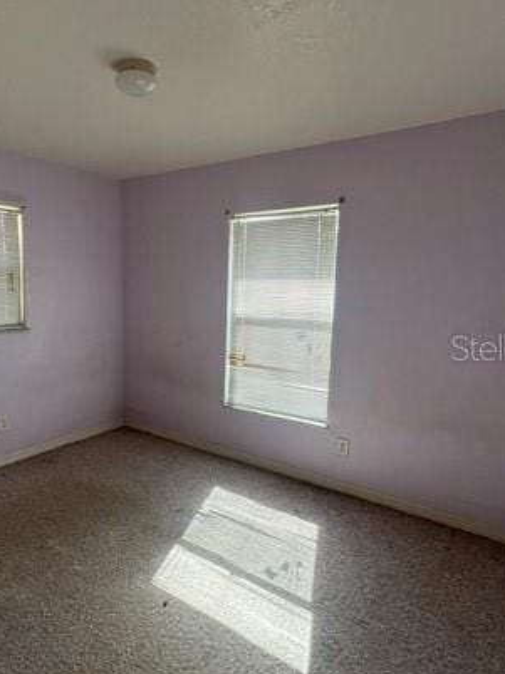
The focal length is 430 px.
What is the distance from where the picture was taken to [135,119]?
8.20 ft

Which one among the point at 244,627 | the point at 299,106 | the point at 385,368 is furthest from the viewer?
the point at 385,368

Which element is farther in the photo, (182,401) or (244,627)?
(182,401)

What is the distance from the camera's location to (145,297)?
3.94 m

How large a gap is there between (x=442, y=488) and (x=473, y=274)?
1.31 m

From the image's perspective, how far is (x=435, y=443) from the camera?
110 inches

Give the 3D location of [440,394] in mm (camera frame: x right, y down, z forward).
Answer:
(1122, 358, 2753)

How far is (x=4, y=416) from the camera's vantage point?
124 inches

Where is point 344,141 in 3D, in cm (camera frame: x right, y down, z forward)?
(58, -127, 293)

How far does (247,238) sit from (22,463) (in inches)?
99.2

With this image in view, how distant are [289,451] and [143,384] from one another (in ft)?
5.23

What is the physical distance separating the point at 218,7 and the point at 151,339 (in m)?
2.84

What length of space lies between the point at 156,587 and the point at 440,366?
2029 millimetres

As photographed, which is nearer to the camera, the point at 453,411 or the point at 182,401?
the point at 453,411

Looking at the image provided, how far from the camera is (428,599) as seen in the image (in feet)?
6.85

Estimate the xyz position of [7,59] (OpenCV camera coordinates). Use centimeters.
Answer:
(-107, -120, 179)

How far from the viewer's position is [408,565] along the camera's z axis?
91.8 inches

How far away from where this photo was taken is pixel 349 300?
2.99 metres

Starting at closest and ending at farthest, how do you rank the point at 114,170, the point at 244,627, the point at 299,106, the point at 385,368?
the point at 244,627
the point at 299,106
the point at 385,368
the point at 114,170

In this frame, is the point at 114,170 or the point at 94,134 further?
the point at 114,170

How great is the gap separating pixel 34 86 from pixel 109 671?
260 centimetres

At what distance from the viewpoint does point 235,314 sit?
3481mm

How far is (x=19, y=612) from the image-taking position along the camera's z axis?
174 centimetres
